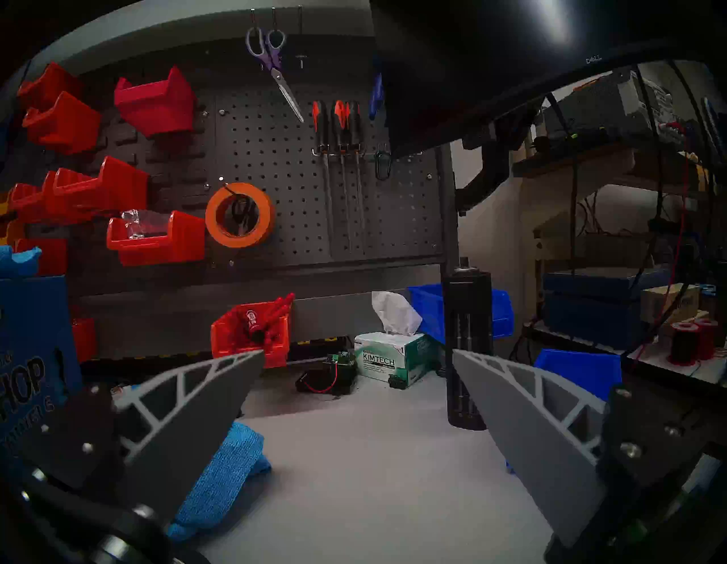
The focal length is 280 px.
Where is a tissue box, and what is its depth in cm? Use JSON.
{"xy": [395, 359], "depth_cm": 47.6}
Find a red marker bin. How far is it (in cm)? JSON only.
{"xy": [155, 106], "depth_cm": 38.3}
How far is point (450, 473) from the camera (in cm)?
26.2
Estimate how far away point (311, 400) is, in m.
0.445
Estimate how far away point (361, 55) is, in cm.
54.6
